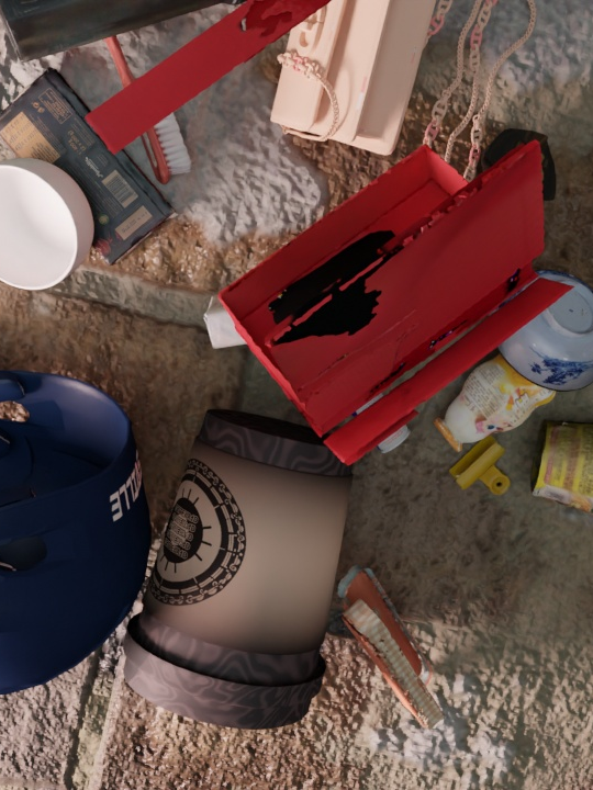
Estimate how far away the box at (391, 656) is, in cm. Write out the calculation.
Opposite edges: (345, 574), (434, 727)
Real size: about 15.3 cm
Size in the image = sqrt((434 - 345)^2 + (727 - 574)^2) = 177 px
Focal length: about 1010 px
Distance from the camera = focal length * real size / size in the image = 1010 * 15.3 / 177 = 87.3 cm
